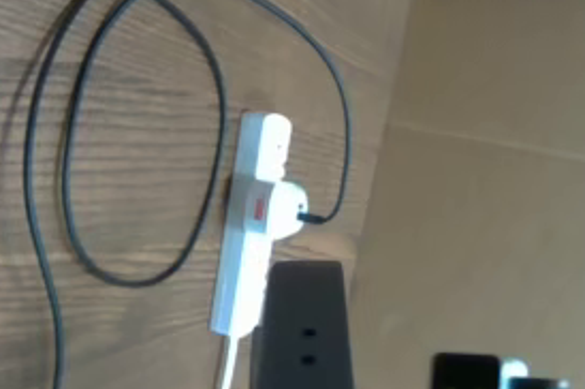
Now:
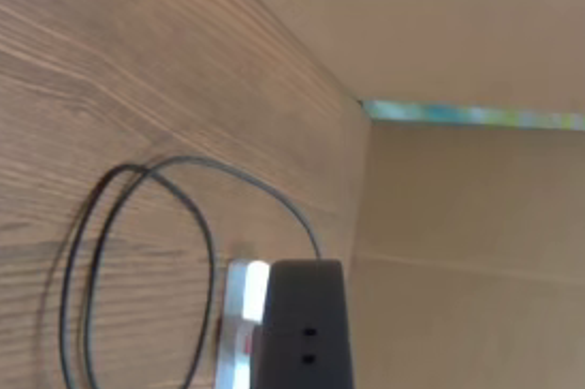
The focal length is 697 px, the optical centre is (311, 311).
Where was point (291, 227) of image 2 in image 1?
[319, 80]
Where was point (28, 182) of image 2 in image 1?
out of view
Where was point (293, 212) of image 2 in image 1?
[321, 63]
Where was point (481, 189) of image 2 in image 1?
[537, 52]
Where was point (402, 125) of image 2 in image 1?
out of view
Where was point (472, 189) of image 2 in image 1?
[527, 52]
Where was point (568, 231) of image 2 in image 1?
out of view
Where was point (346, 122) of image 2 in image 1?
out of view
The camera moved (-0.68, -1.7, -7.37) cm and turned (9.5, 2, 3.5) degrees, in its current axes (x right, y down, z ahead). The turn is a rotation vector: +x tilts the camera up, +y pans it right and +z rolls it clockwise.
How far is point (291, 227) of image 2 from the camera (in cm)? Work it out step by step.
Match in image 1: (319, 80)
Lens distortion: small
Corrected for the turn = (319, 80) rotated by (-9.5, -2, -3.5) degrees = (285, 203)
Shift in y = 203 − 227 = -24 px
Pixels from centre = 203 − 311 = -108 px
Depth = (focal length × move down − pixels from centre × move ahead) / shift = (697 × (-1.7) − (-108) × (-7.37)) / (-24) = (-1184.9 − 795.96) / (-24) = -1980.86 / (-24) = 82.5 cm
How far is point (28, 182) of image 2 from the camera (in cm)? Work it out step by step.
Match in image 1: out of view, so can't triangulate
Depth by eye ≈ 43.6 cm
